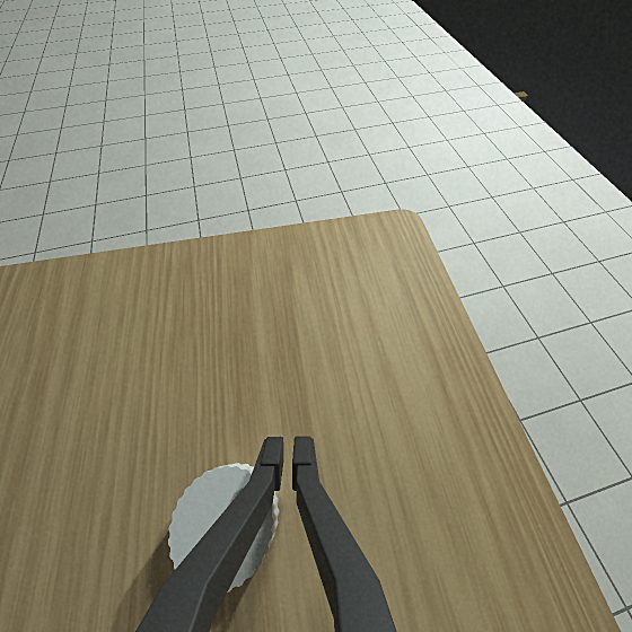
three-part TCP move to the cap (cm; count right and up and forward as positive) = (-3.9, -2.6, -0.7)
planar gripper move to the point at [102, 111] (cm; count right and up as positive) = (-23.2, 26.8)
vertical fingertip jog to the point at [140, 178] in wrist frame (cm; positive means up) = 17.4
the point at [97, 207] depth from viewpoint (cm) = 25.1
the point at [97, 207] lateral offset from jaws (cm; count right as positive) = -18.6
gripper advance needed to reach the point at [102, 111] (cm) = 24.3
